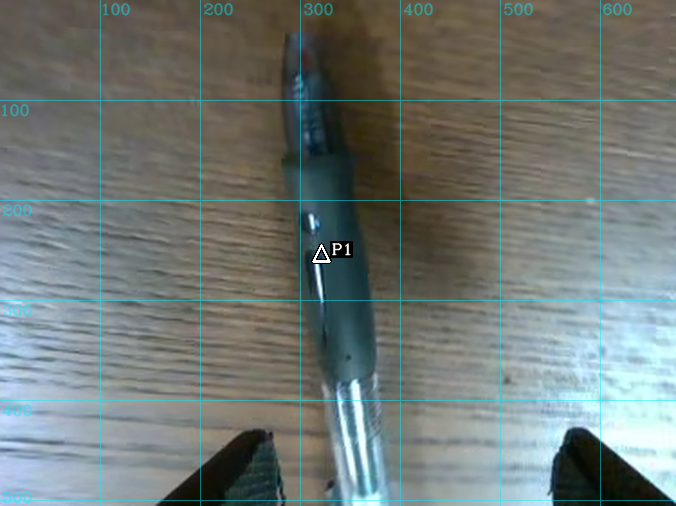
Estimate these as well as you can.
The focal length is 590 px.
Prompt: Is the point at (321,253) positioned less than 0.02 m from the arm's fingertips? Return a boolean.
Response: false

